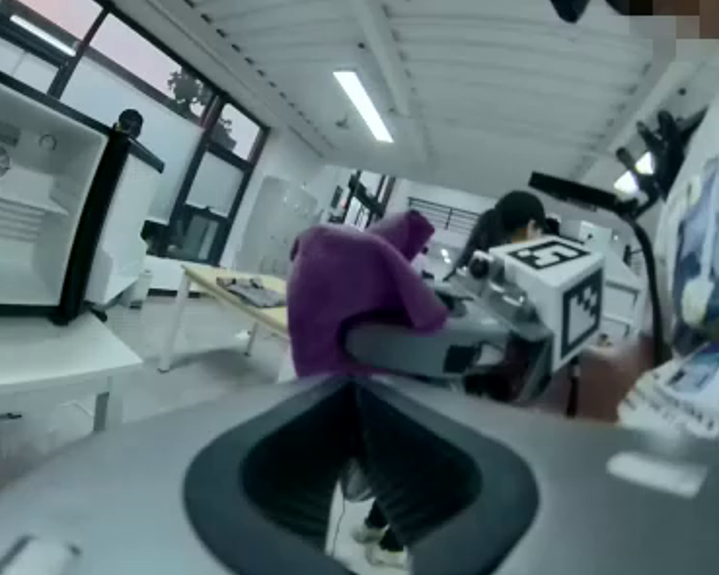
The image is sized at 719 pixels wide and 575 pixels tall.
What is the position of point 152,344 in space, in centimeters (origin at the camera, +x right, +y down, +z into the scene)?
(-151.7, 47.3, 192.6)

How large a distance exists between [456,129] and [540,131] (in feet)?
2.599

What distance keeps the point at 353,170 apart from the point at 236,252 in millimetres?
1965

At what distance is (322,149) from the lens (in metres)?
3.793

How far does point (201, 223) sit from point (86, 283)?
300.7cm

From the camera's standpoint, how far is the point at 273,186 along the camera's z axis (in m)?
3.216

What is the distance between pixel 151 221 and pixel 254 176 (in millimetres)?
1387

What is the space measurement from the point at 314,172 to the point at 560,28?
3.483 meters

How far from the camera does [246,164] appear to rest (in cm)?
329.2

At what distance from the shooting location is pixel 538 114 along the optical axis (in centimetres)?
189.2

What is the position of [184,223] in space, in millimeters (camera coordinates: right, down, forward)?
(-1942, -661, 2880)

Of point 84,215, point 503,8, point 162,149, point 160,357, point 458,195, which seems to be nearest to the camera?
point 84,215

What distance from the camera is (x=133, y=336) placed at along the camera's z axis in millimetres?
1902

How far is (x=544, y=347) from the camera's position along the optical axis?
0.189 m

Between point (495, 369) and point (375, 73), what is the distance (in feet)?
8.458

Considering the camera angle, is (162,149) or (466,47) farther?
(162,149)

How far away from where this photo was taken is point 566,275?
17.7 centimetres

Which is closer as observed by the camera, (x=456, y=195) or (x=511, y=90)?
(x=511, y=90)

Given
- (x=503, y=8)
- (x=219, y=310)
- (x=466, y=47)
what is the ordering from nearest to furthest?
1. (x=503, y=8)
2. (x=466, y=47)
3. (x=219, y=310)

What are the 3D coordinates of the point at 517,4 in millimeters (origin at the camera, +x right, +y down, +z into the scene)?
(877, -1436, 1015)

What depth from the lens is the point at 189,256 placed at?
3142 mm

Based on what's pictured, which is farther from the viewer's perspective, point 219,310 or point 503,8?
point 219,310

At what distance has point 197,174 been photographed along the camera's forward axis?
9.122 feet
